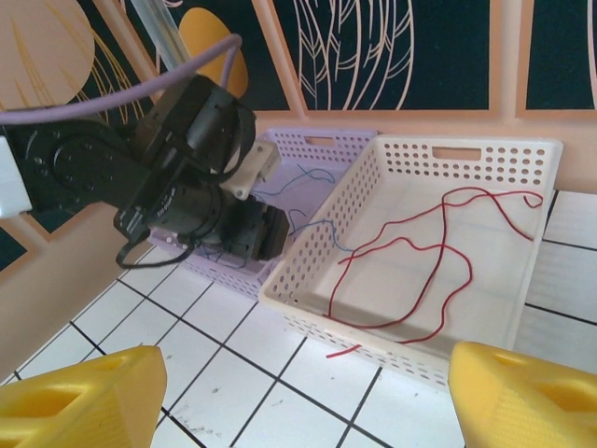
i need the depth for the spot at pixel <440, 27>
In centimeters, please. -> 45.5 cm
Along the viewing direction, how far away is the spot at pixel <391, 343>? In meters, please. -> 0.327 m
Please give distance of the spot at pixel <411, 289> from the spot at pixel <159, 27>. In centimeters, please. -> 67.0 cm
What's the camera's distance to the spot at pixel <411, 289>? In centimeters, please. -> 45.1 cm
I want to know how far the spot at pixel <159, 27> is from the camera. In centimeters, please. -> 70.9 cm
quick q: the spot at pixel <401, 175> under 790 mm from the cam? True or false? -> True
